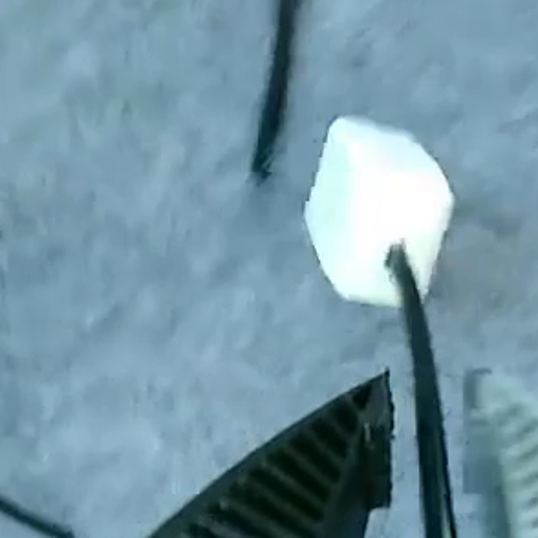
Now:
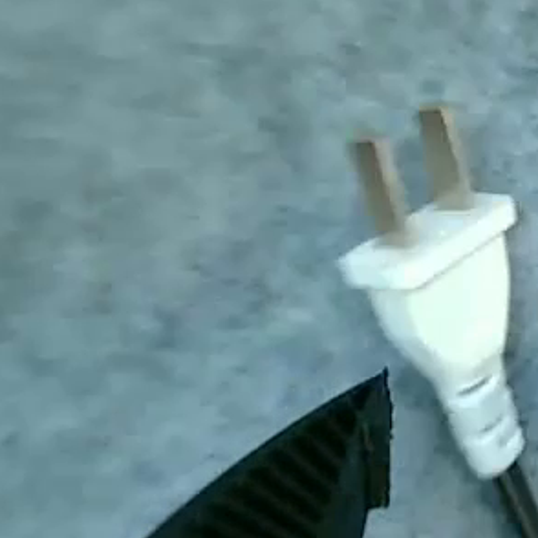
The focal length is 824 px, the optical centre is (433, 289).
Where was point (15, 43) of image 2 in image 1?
out of view
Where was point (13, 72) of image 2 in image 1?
out of view
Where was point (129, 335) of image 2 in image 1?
out of view
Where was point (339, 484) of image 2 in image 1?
on the gripper
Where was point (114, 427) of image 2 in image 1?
out of view
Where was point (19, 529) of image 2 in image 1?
out of view
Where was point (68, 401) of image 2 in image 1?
out of view
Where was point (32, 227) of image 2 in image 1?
out of view
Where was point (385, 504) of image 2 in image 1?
on the gripper
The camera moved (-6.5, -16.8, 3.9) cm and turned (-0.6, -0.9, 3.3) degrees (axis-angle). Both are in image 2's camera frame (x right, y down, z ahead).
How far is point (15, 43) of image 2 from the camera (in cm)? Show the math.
Match in image 1: out of view, so can't triangulate
Depth ~ 11.5 cm
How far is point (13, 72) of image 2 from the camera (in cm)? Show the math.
Match in image 1: out of view, so can't triangulate
Depth ~ 11.6 cm
